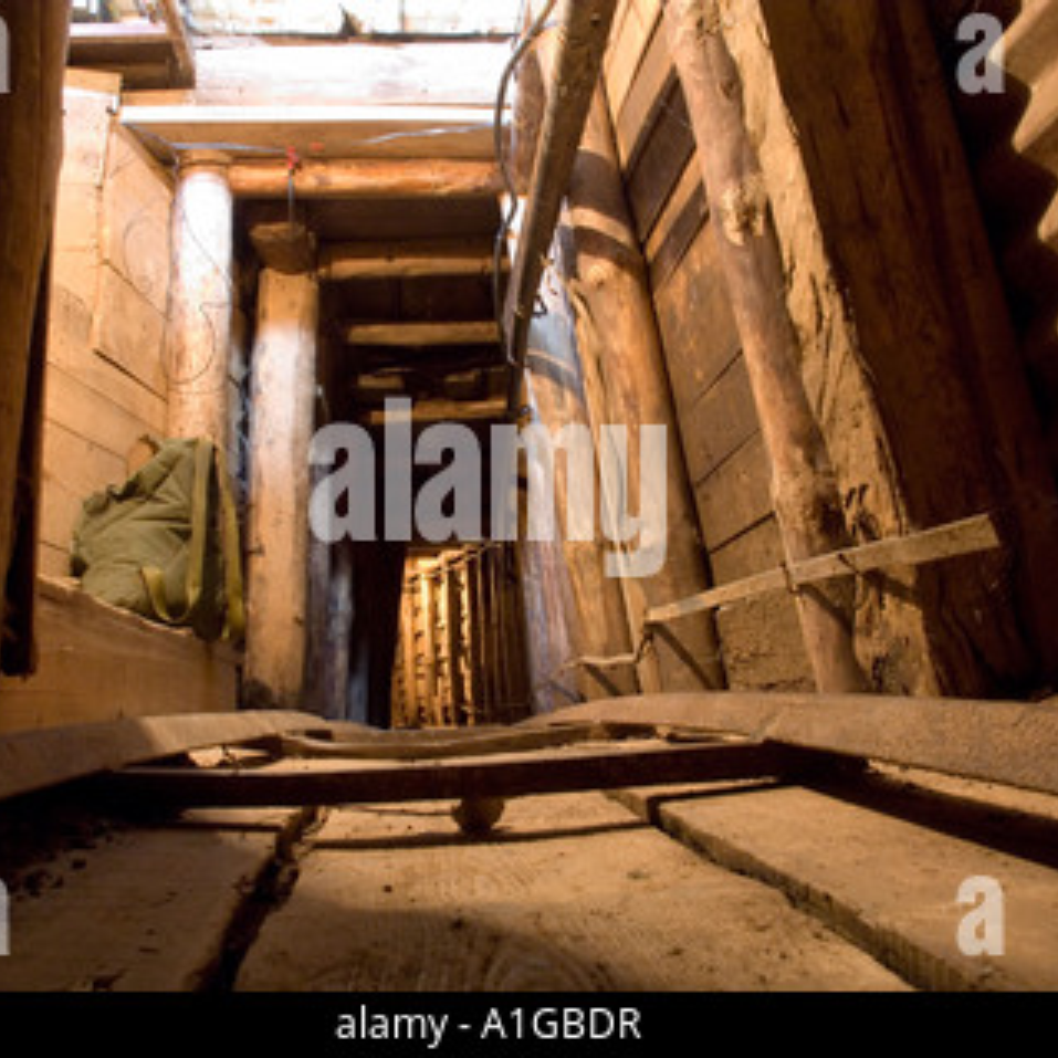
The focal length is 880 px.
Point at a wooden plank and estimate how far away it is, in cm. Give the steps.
Location: (452, 777)
Endpoints: (114, 791), (804, 757)
Apparent size = √((804 − 114)² + (791 − 757)²) = 691 px
True size ≈ 68.4 cm
Depth = focal length × true size / apparent size = 880 × 68.4 / 691 = 87.1 cm
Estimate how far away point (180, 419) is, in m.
2.199
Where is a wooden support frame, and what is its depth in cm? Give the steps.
Location: (320, 131)
Endpoints: (121, 121), (492, 134)
Apparent size = √((492 − 121)² + (134 − 121)²) = 371 px
True size ≈ 104.8 cm
Depth = focal length × true size / apparent size = 880 × 104.8 / 371 = 248.6 cm
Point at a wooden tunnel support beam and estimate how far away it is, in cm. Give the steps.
Location: (638, 402)
Endpoints: (598, 91), (691, 688)
Apparent size = √((691 − 598)² + (688 − 91)²) = 604 px
True size ≈ 129.8 cm
Depth = focal length × true size / apparent size = 880 × 129.8 / 604 = 189.1 cm
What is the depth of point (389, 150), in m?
2.564
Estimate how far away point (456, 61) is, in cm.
259.4
